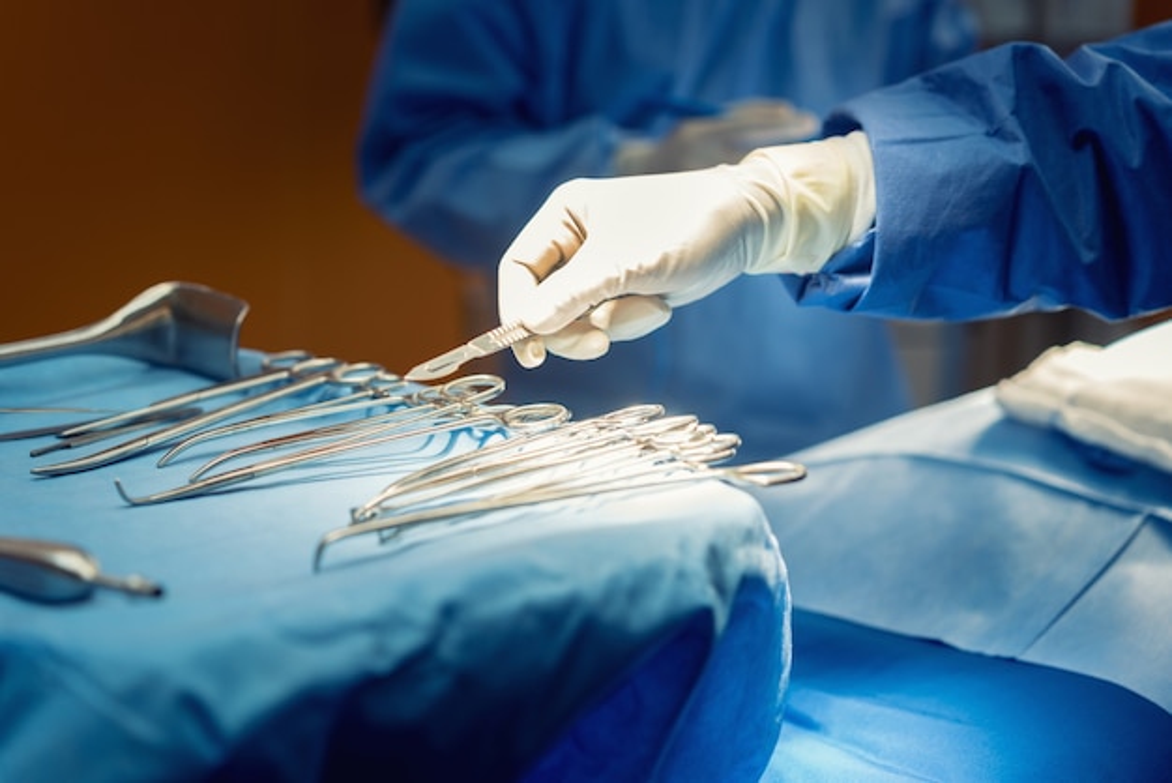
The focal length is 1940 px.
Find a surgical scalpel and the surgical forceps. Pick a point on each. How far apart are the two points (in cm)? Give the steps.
Surgical scalpel: pixel (470, 353), depth ≈ 87.4 cm
Surgical forceps: pixel (571, 489), depth ≈ 75.2 cm
Difference across the image ≈ 7.2 cm
Depth difference = 87.4 - 75.2 = 12.2 cm
Total distance = sqrt(difference across the image^2 + depth difference^2) = sqrt(7.2^2 + 12.2^2) = 14.2 cm
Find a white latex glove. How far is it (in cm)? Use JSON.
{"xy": [678, 240], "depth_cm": 91.3}
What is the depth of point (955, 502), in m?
1.024
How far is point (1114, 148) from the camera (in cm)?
89.2
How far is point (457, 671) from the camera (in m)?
0.658
